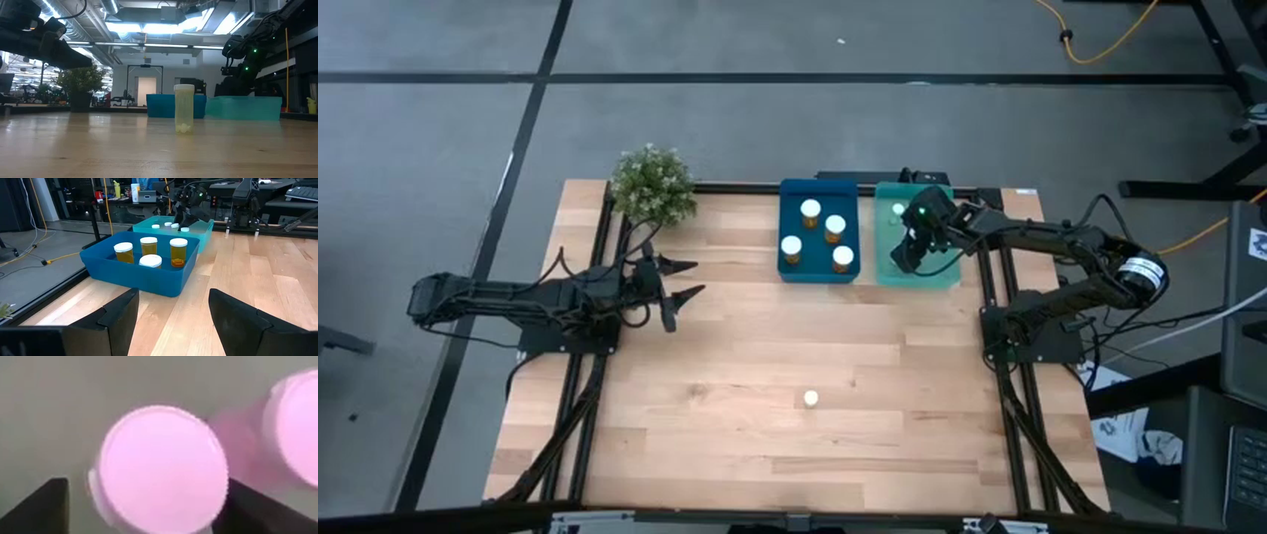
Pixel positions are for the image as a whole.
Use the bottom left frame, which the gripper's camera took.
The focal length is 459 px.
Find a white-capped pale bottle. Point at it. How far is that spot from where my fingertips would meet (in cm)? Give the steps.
Where the fingertips would meet: at (148, 503), depth ≈ 10.9 cm
White-capped pale bottle: at (157, 469), depth ≈ 8.4 cm
Forward = object depth - fingertip depth = 8.4 - 10.9 = -2.5 cm
Right of the fingertips ≈ -0.1 cm
Down from the fingertips ≈ -1.0 cm
Total distance = sqrt(forward^2 + right^2 + down^2) = sqrt((-2.5)^2 + (-0.1)^2 + (-1.0)^2) = 2.7 cm
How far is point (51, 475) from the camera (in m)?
0.141
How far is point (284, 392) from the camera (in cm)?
9.5
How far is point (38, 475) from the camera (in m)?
0.141
